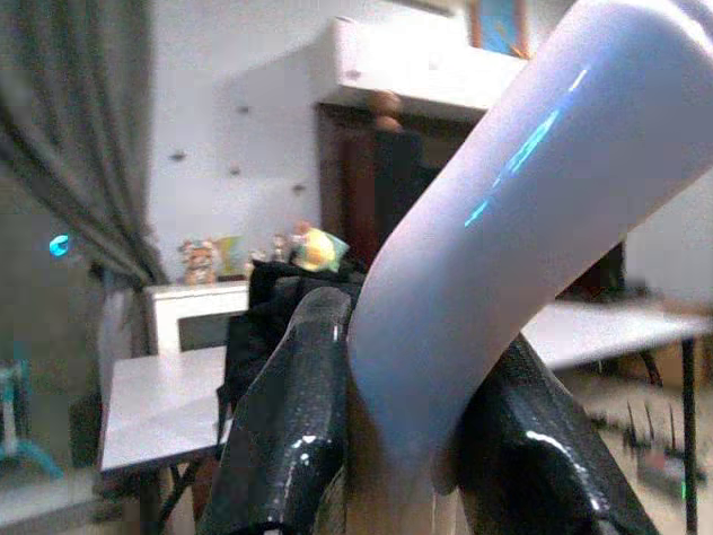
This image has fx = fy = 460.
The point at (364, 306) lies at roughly 7 cm from the camera.
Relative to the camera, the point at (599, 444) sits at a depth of 6 cm.
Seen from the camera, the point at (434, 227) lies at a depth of 6 cm.
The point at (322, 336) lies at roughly 7 cm from the camera.
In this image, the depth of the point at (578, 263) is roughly 6 cm.
